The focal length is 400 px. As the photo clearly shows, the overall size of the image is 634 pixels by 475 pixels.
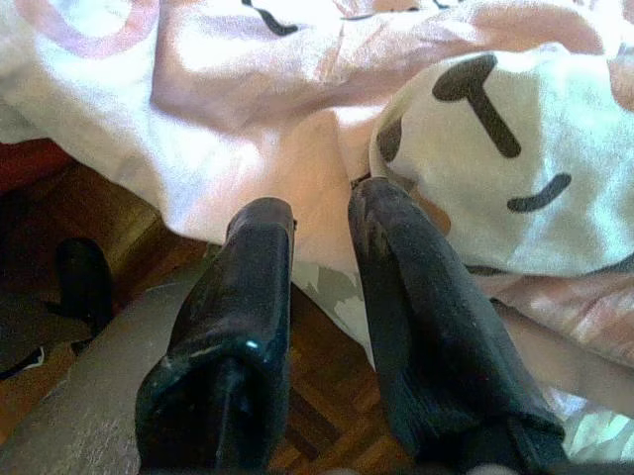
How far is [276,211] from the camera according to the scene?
0.091 metres

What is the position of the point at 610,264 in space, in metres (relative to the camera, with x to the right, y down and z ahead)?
(0.087, 0.009, 0.114)

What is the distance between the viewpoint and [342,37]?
0.149 meters

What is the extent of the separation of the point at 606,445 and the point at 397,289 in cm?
27.8

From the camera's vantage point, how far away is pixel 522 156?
99 mm

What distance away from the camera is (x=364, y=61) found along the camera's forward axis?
14.7 cm

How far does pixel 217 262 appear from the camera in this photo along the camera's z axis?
0.071 metres

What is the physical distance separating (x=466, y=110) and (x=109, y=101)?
0.390 feet

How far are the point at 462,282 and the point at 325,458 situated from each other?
77.1 cm

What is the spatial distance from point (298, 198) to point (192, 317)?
0.116 metres

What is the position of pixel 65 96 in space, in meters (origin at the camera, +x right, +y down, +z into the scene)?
(-0.085, -0.047, 0.137)

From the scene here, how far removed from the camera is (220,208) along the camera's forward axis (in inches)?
6.89

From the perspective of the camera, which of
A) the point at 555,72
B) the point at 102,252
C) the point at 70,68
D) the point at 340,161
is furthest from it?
the point at 102,252

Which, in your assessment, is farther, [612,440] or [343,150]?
[612,440]

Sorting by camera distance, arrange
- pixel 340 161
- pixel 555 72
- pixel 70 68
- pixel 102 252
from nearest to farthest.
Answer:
pixel 555 72 → pixel 70 68 → pixel 340 161 → pixel 102 252

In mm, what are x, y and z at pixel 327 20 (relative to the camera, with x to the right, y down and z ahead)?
(6, -84, 155)

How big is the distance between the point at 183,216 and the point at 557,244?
5.44 inches

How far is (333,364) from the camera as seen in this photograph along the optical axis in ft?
2.277

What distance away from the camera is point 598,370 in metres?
0.163

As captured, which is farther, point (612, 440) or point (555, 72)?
point (612, 440)

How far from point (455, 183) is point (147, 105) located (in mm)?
112

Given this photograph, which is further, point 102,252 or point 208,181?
point 102,252

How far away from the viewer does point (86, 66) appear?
13.5cm
